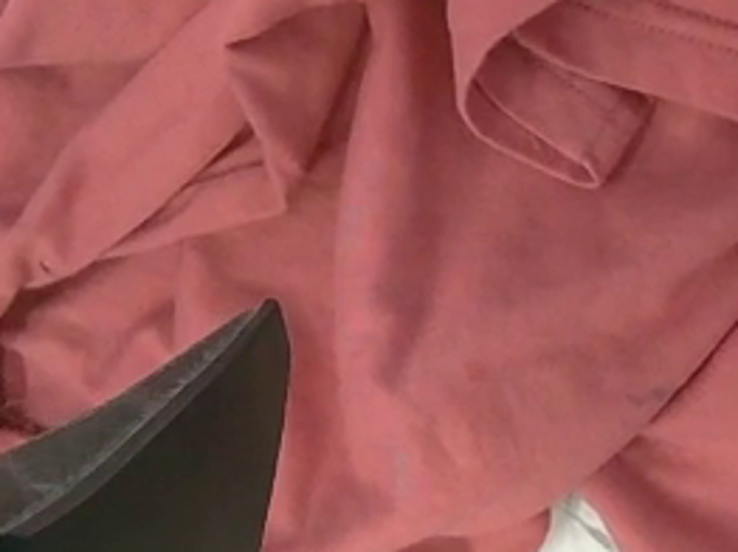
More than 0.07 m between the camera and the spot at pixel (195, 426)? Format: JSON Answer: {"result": true}
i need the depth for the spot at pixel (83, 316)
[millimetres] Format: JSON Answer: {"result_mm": 326}
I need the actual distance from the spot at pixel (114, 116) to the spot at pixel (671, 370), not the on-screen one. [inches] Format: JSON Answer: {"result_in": 6}
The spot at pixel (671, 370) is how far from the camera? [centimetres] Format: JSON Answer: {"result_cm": 24}
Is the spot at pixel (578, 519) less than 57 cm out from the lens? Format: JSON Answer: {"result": true}
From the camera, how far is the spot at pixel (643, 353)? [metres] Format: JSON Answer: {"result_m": 0.24}
